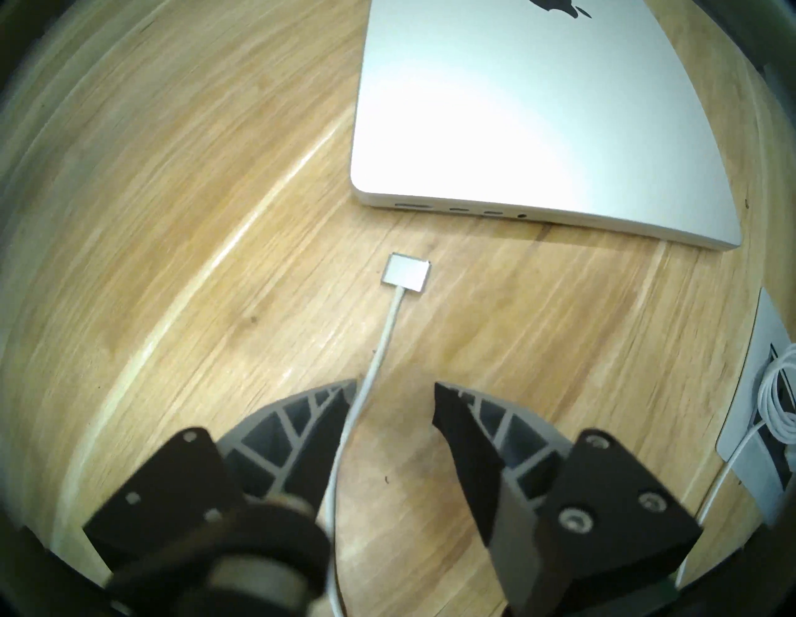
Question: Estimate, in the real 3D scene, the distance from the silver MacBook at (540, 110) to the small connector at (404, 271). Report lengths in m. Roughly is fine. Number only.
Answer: 0.10

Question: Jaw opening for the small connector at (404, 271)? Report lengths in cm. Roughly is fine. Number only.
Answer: 2

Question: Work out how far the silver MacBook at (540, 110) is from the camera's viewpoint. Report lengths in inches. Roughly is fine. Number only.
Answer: 5

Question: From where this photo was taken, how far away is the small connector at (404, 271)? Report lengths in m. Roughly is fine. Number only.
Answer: 0.12

